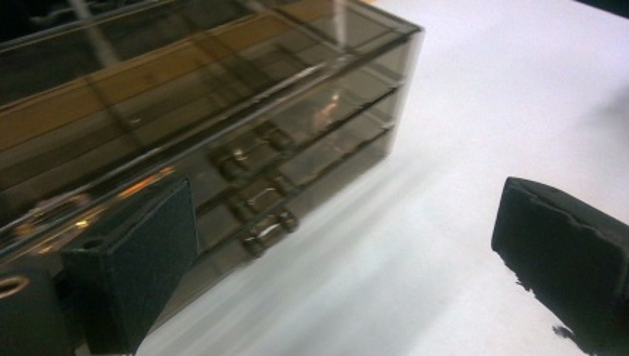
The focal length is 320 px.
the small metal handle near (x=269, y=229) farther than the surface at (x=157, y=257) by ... 4.8 inches.
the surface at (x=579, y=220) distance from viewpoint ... 2.6 inches.
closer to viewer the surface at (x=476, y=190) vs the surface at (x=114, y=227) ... The surface at (x=114, y=227).
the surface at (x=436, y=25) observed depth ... 15.3 inches.
